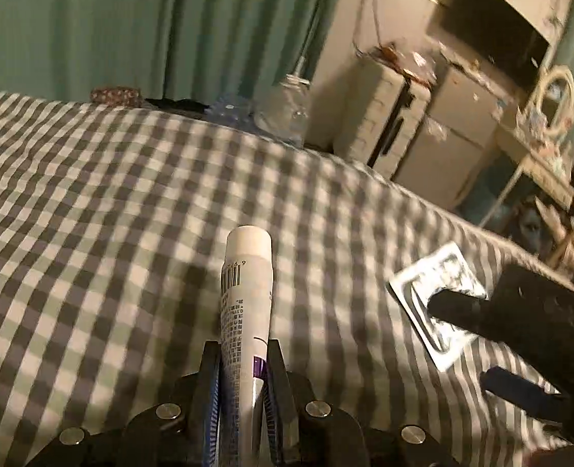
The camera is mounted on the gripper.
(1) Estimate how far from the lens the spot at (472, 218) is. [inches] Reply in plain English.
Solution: Measured from the camera, the spot at (472, 218) is 68.1in away.
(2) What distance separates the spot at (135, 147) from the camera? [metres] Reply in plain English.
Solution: From where the picture was taken, the spot at (135, 147) is about 0.185m away.
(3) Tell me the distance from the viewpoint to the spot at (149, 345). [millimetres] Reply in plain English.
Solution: The estimated depth of the spot at (149, 345) from the camera is 116mm.
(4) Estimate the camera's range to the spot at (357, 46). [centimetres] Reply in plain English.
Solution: The spot at (357, 46) is at a depth of 147.6cm.
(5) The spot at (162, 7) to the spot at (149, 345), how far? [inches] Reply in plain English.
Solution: The spot at (162, 7) and the spot at (149, 345) are 73.1in apart.
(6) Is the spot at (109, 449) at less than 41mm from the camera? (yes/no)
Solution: no
